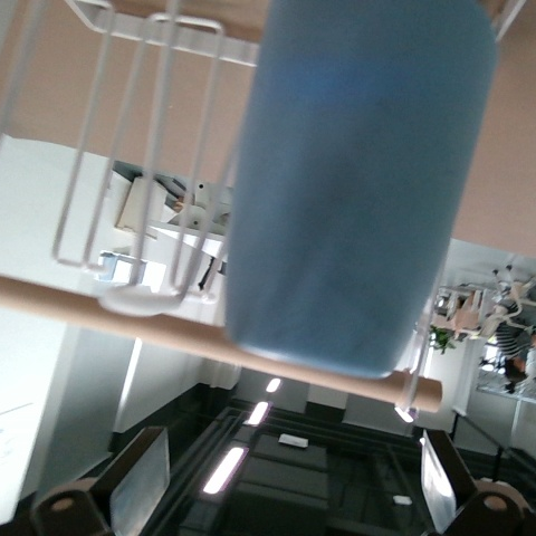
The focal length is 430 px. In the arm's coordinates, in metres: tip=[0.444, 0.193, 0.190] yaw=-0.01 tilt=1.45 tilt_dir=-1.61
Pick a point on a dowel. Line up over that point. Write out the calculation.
Dowel: pixel (87, 308)
Spot straight below the gripper: (312, 372)
Gap right in the picture ≈ -0.096 m
Gap up in the picture ≈ -0.010 m, ignoring height (the point only appears above the landing spot because of the viewpoint)
Picture right, in the arm's axes = (cos(yaw), sin(yaw)) = (cos(-0.01), sin(-0.01)) = (1.000, -0.010)
Picture up, in the arm's axes = (-sin(yaw), cos(yaw)) = (0.010, 1.000)
Move = gap right * picture right + gap up * picture up = -0.096 * (1.000, -0.010) + (-0.010) * (0.010, 1.000) = (-0.096, -0.009) m
Goal = tip + move = (0.444, 0.193) + (-0.096, -0.009) = (0.348, 0.184) m
Distance to move = sqrt((-0.096)^2 + (-0.009)^2) = 0.096 m
Lined up before moving (within 0.02 m)? 0.096 >= 0.02, so no
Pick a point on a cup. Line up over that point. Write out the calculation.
Cup: pixel (356, 190)
Spot straight below the gripper: (312, 372)
Gap right in the picture ≈ 0.002 m
Gap up in the picture ≈ 0.041 m
Picture right, in the arm's axes = (cos(yaw), sin(yaw)) = (cos(-0.01), sin(-0.01)) = (1.000, -0.010)
Picture up, in the arm's axes = (-sin(yaw), cos(yaw)) = (0.010, 1.000)
Move = gap right * picture right + gap up * picture up = 0.002 * (1.000, -0.010) + 0.041 * (0.010, 1.000) = (0.002, 0.041) m
Goal = tip + move = (0.444, 0.193) + (0.002, 0.041) = (0.446, 0.234) m
Distance to move = sqrt(0.002^2 + 0.041^2) = 0.041 m
Lined up before moving (within 0.02 m)? 0.041 >= 0.02, so no
